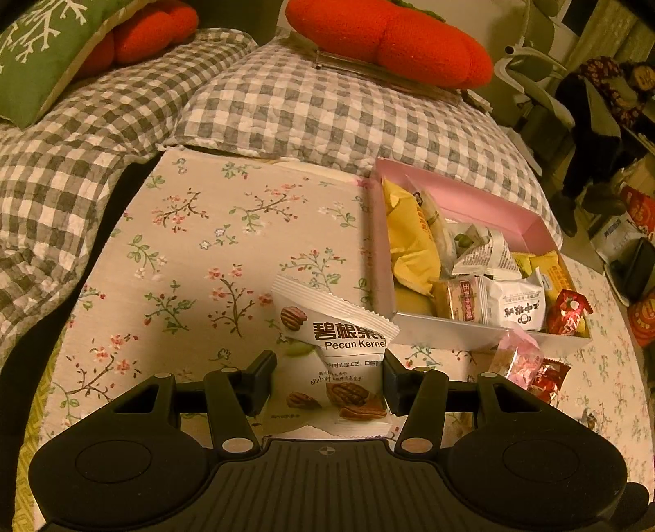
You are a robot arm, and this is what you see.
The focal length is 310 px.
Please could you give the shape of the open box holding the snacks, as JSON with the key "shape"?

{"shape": "rectangular"}

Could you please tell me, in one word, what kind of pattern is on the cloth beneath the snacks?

Floral

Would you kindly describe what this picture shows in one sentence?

A black gripper is close to a white packet of pecans on a printed cloth, with an open box of assorted snacks beside it, checked fabric and cushions behind, and a seated person in the background.

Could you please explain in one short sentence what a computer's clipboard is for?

It temporarily holds copied or cut data so that it can be pasted elsewhere.

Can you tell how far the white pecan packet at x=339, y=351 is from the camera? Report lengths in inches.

5.2 inches

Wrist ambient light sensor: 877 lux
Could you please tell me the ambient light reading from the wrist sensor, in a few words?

877 lux

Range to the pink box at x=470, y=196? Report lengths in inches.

13.6 inches

